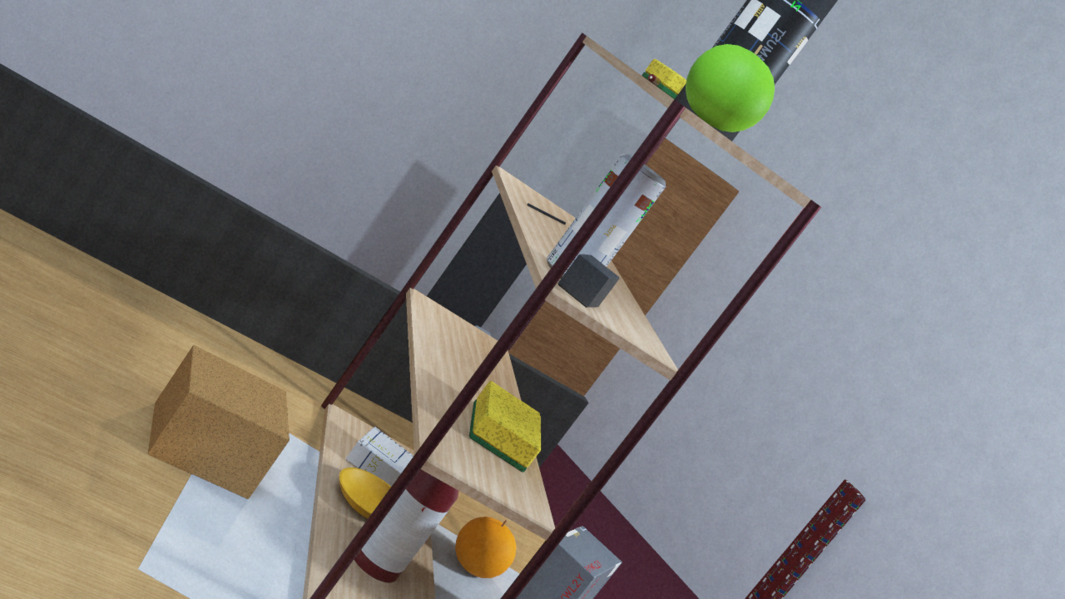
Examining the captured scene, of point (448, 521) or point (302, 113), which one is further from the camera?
point (302, 113)

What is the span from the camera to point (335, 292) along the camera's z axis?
1.643 meters

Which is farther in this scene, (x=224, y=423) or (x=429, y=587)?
(x=429, y=587)

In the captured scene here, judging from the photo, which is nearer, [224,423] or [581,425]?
[224,423]

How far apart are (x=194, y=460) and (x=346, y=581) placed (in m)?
0.207

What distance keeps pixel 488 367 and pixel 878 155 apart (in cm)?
344.9

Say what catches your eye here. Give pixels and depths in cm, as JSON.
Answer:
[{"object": "box", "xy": [220, 423], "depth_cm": 122.1}, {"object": "bottle", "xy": [406, 527], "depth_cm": 125.4}]

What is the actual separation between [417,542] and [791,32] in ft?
2.196

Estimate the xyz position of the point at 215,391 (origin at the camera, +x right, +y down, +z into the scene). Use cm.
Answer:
(-33.8, 9.8, 123.6)

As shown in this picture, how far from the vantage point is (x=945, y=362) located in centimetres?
390.1

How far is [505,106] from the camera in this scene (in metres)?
4.788

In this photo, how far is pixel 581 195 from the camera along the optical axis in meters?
4.939

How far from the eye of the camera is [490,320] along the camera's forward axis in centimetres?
507.9

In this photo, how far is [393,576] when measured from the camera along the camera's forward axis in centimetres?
127.9

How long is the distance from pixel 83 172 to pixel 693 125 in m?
0.875

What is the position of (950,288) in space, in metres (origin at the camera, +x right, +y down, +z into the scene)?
(1.426, -0.038, 3.945)

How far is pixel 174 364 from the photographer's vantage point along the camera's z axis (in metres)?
1.429

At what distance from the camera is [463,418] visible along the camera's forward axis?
1.251m
